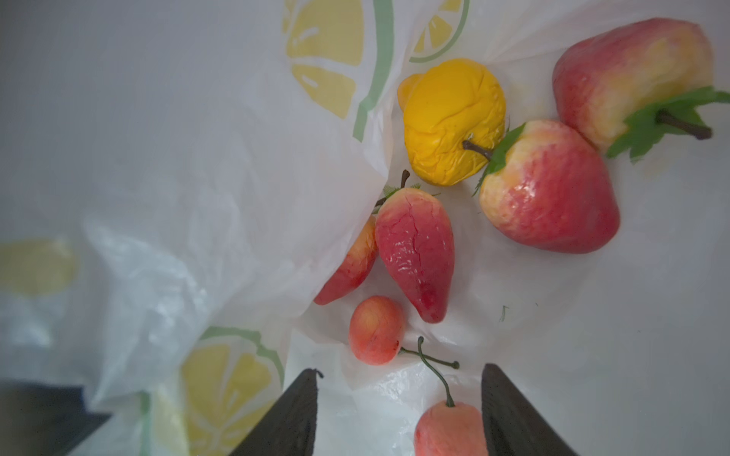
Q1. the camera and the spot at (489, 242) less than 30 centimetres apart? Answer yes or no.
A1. yes

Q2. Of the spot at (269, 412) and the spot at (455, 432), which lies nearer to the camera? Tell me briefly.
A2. The spot at (269, 412) is closest.

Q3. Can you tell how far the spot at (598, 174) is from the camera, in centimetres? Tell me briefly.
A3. 12.9 centimetres, roughly.

